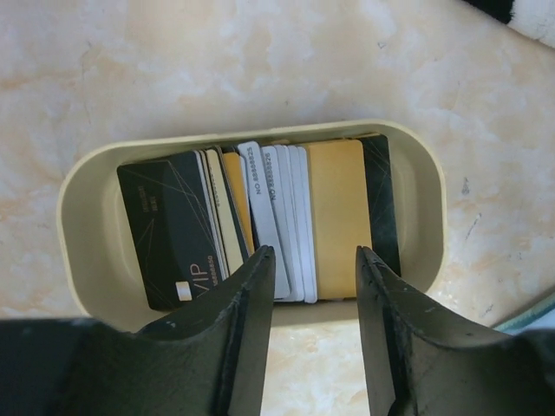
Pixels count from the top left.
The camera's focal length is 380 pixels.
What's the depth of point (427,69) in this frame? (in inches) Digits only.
8.2
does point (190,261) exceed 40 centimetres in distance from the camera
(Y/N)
N
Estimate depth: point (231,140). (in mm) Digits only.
204
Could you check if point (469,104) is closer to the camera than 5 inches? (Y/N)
N
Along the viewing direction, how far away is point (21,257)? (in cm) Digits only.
23.9
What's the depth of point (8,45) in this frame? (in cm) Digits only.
22.3
